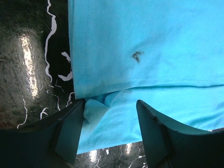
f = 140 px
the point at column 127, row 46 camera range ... 143 mm
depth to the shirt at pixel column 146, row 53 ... 152 mm
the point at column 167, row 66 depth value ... 168 mm
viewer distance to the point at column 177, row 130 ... 72 mm
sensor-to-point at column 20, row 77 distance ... 125 mm
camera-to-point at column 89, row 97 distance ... 149 mm
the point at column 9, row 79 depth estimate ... 123 mm
